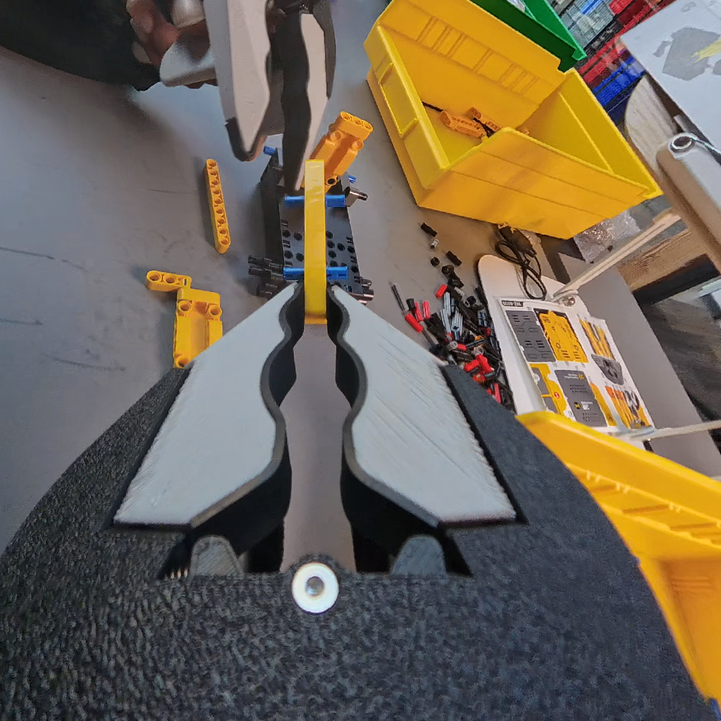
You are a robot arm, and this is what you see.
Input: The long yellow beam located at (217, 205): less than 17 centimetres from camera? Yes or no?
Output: No.
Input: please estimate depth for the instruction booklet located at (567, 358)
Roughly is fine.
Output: Approximately 39 centimetres.
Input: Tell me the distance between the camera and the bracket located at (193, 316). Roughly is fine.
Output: Approximately 21 centimetres.
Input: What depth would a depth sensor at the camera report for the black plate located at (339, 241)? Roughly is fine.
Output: Approximately 26 centimetres.
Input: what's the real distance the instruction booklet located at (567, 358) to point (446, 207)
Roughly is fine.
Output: Approximately 18 centimetres.
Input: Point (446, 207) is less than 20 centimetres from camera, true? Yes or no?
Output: No.
